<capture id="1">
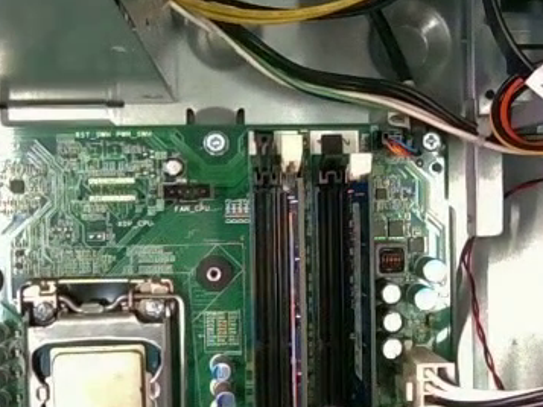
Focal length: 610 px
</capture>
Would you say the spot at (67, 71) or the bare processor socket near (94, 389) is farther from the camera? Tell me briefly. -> The bare processor socket near (94, 389) is the farther one.
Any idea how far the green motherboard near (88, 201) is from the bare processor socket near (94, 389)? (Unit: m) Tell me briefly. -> 0.061 meters or so.
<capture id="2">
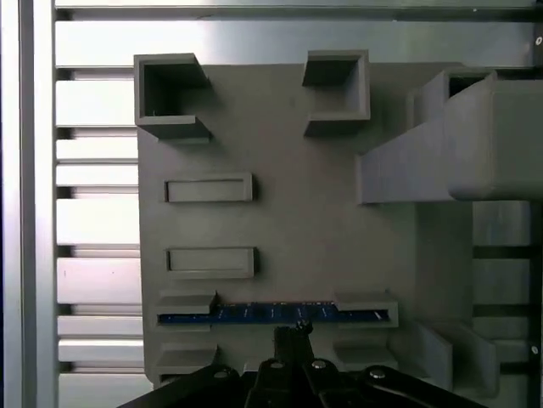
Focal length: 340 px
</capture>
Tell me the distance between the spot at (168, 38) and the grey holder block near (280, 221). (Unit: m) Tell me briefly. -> It comes to 0.144 meters.
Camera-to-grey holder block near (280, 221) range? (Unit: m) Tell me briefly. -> That's 0.217 meters.
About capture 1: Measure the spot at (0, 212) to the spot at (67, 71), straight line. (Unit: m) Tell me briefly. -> Roughly 0.066 meters.
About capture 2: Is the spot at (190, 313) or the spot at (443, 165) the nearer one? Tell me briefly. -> That would be the spot at (443, 165).
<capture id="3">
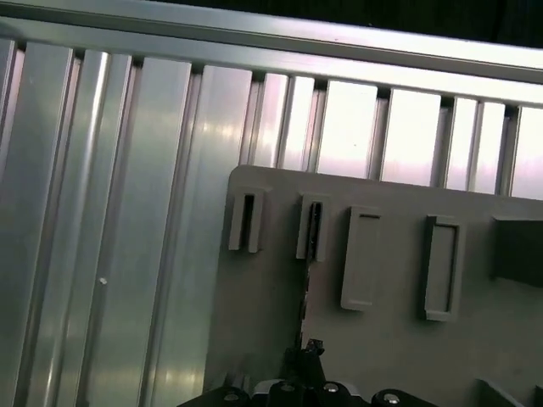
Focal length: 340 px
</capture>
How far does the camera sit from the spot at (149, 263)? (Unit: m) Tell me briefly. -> Close to 0.207 meters.
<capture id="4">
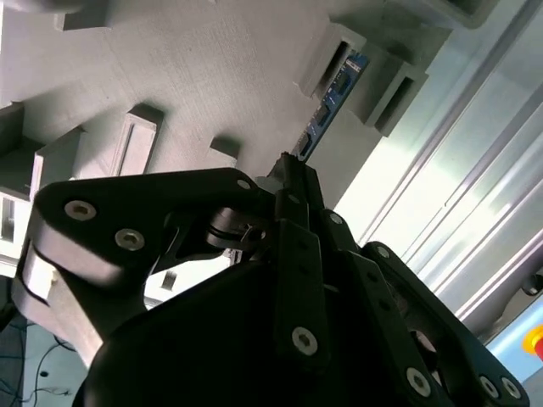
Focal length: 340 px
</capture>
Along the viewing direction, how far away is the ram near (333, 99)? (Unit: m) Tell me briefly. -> Somewhere near 0.155 meters.
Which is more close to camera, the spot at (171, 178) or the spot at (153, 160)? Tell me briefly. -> The spot at (171, 178), by the look of it.
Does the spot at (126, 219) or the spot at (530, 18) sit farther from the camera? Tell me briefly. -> That's the spot at (530, 18).
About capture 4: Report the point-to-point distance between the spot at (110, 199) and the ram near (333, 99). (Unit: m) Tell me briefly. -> Roughly 0.110 meters.
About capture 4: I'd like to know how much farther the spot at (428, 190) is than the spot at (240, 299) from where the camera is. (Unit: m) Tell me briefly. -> 0.146 meters.
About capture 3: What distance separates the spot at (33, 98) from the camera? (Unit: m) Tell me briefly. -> About 0.208 meters from the camera.
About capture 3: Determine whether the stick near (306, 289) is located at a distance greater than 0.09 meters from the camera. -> Yep.
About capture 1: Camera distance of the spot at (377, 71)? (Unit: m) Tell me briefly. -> I'd say 0.215 meters.
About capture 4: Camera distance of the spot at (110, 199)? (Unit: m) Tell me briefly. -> Roughly 0.083 meters.
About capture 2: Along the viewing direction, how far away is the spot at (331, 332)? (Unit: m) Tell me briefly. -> About 0.219 meters from the camera.
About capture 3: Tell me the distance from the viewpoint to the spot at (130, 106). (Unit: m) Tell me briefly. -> The spot at (130, 106) sits about 0.208 meters away.
